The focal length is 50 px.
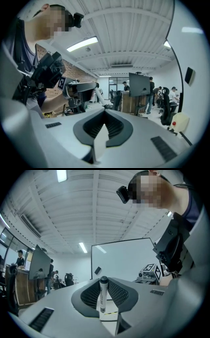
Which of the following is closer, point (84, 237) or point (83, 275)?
point (84, 237)

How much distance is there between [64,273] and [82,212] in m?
3.994

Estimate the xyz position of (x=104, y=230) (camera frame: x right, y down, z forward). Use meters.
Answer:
(0.005, -1.010, 2.123)

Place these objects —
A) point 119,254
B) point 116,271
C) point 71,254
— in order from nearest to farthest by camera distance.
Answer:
point 116,271, point 119,254, point 71,254

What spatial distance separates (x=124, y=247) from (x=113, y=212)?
1.387 meters

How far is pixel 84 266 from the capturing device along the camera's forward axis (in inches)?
134.70

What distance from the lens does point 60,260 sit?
3245mm

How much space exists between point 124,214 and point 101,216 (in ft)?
2.643

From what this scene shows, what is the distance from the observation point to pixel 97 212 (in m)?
1.333

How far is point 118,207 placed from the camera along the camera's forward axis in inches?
47.99

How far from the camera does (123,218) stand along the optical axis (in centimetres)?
158.8

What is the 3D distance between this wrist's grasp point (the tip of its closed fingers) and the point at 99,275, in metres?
0.644

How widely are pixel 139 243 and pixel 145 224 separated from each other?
2063mm

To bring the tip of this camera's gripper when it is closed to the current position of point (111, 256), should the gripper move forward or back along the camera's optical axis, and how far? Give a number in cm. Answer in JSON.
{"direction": "forward", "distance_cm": 65.6}

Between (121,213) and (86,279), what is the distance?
408.7 cm

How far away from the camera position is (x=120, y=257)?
74.0 centimetres

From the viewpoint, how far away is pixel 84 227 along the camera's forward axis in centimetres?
184.7

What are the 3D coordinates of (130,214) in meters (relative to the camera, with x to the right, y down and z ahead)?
(0.972, -1.407, 1.431)

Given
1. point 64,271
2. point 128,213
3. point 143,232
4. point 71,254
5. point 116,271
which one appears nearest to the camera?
point 116,271

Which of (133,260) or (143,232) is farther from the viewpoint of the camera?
(143,232)

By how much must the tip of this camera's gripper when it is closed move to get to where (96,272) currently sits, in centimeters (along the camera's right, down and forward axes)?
(-11.5, 23.1, 57.0)

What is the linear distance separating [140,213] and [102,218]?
1.353 metres

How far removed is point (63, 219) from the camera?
1.255 meters

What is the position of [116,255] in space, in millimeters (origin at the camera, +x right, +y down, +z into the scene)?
(192, 41, 763)

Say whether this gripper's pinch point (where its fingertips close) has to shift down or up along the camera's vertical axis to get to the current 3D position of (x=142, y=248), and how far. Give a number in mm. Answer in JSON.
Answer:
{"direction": "up", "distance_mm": 128}

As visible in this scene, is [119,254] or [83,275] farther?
[83,275]

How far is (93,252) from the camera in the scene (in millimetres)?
845
